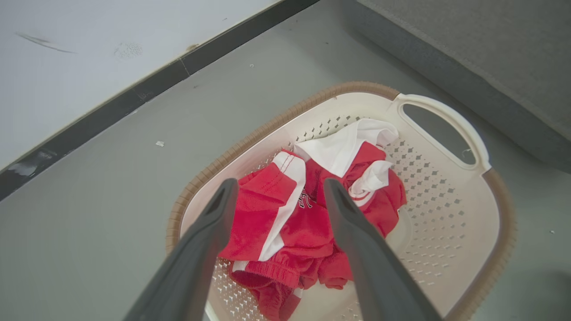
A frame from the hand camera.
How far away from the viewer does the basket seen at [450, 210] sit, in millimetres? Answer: Around 249 mm.
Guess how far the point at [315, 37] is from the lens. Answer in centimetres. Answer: Somewhere near 50.7 cm.
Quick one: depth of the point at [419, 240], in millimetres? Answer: It's about 287 mm away.
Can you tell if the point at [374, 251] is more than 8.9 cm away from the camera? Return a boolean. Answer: False
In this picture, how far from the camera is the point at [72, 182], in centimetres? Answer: It's about 38.4 cm away.
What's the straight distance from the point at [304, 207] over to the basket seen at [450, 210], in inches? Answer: Roughly 6.8 in in a straight line.
